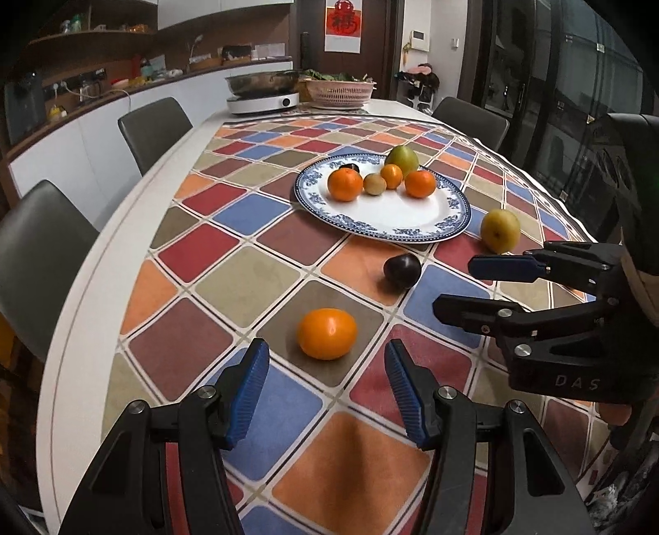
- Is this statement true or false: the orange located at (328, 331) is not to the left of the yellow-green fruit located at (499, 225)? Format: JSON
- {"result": "false"}
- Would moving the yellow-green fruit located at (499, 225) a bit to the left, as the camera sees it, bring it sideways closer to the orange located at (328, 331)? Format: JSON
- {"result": "yes"}
